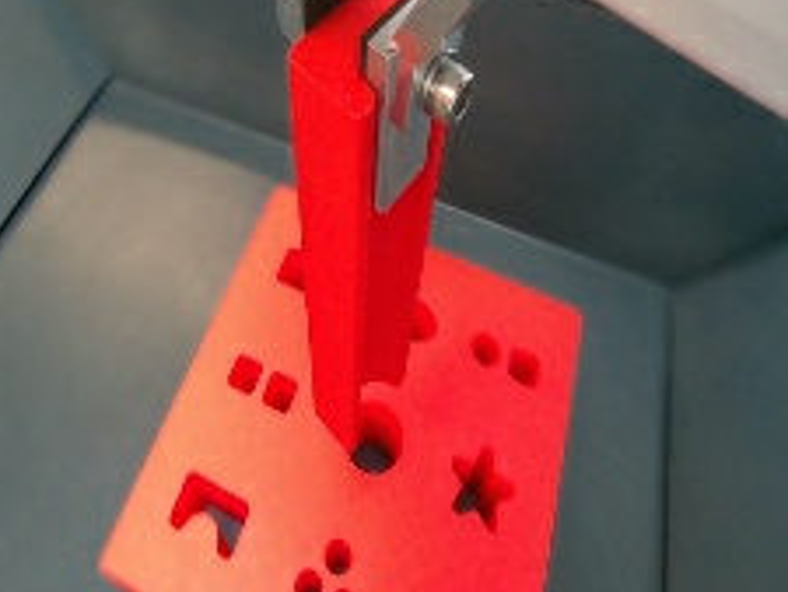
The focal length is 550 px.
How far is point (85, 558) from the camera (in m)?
0.350
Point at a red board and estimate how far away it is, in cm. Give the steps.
Position in the image: (341, 583)
Edge pixels: (177, 396), (548, 551)
Size in pixels = √((548 - 177)² + (551 - 396)²) = 402 px
True size ≈ 22.9 cm
Depth = focal length · true size / size in pixels = 550 · 22.9 / 402 = 31.3 cm
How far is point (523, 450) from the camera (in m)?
0.327
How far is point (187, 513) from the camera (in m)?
0.333
